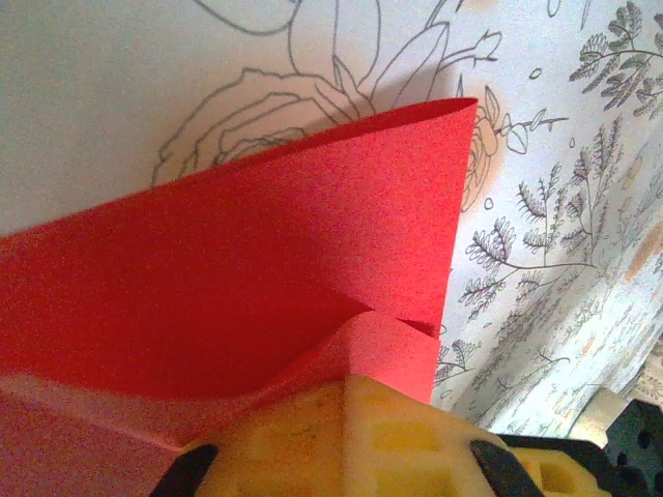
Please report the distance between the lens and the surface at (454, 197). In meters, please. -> ~0.079 m
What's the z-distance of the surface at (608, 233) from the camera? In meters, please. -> ~0.174 m
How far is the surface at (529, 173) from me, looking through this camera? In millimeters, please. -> ~105 mm
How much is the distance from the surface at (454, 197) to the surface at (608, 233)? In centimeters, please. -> ~13.6 cm
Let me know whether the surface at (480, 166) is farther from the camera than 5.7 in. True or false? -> false
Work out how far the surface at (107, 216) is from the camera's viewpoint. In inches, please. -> ~1.8 in
